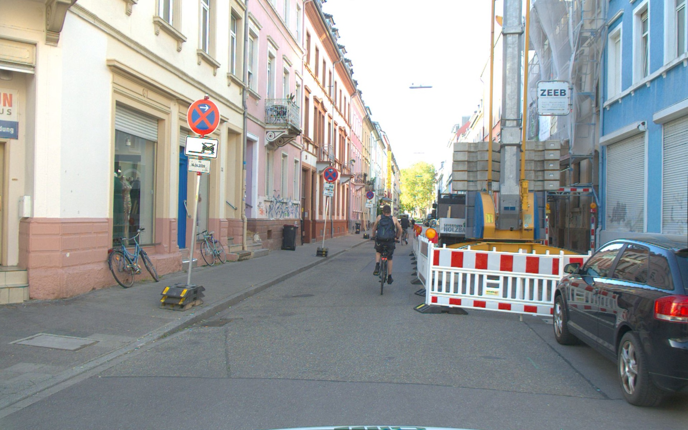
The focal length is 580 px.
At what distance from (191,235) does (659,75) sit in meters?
12.7

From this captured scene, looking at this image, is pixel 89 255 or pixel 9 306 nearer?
pixel 9 306

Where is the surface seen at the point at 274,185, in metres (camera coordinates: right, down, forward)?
(-3.04, -1.02, 23.41)

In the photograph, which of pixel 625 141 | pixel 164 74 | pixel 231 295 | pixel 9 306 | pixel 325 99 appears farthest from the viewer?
pixel 325 99

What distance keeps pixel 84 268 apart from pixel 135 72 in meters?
3.85

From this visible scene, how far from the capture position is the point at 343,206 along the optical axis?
152 ft

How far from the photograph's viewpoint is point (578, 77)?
63.9 ft

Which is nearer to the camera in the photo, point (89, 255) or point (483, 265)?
point (483, 265)

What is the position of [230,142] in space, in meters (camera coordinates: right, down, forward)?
(-3.92, -2.18, 19.02)

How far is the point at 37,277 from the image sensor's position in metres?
9.08

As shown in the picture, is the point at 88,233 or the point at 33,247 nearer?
the point at 33,247

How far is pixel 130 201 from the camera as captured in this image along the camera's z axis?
13.9 meters

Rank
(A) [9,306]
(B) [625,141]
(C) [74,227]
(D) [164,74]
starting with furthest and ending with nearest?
1. (B) [625,141]
2. (D) [164,74]
3. (C) [74,227]
4. (A) [9,306]

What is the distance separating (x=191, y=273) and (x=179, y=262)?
0.51m

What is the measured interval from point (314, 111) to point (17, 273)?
24200 millimetres

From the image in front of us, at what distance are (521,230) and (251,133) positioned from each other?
950cm

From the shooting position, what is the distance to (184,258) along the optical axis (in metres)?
14.6

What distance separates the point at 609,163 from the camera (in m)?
18.7

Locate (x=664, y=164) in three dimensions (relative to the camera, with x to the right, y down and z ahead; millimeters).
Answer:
(7918, -1127, 14572)

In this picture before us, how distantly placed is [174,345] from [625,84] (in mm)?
15597

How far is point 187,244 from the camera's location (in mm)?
15175

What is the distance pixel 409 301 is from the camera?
35.4 feet

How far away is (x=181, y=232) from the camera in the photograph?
49.3ft
